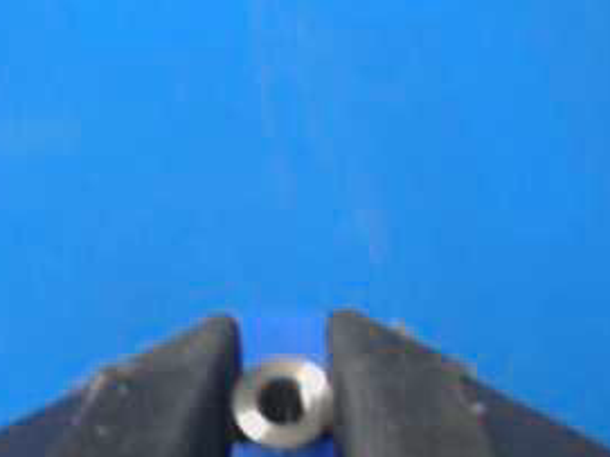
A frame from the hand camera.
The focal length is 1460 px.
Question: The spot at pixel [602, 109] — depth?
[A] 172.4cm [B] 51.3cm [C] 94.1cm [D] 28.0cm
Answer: [D]

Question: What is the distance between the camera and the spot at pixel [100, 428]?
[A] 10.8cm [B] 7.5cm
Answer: [A]

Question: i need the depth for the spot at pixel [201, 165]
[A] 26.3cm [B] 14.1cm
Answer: [A]

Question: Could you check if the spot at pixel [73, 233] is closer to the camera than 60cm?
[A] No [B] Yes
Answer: [B]

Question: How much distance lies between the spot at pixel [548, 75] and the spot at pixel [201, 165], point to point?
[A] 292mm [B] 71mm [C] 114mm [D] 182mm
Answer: [B]

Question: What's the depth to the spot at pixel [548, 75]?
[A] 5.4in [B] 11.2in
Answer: [B]

